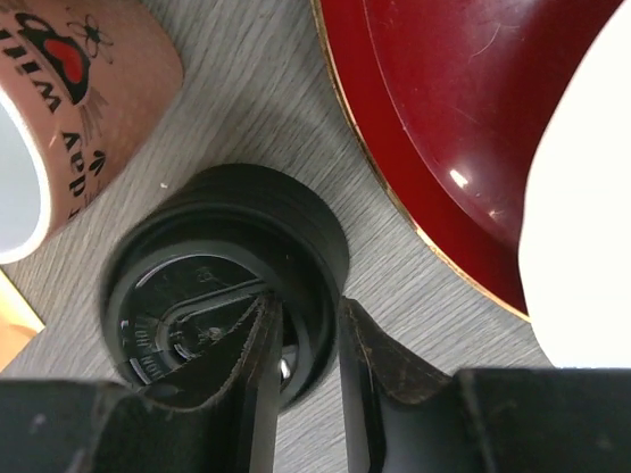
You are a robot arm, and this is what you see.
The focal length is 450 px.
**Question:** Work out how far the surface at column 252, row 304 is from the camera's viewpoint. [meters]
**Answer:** 0.138 m.

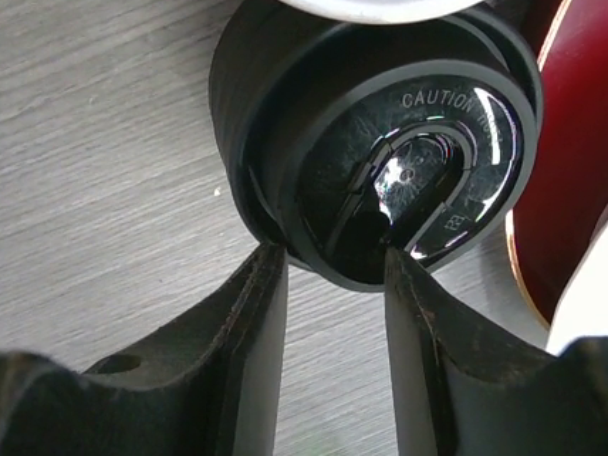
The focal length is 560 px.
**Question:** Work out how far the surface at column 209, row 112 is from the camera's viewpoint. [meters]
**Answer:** 0.180 m.

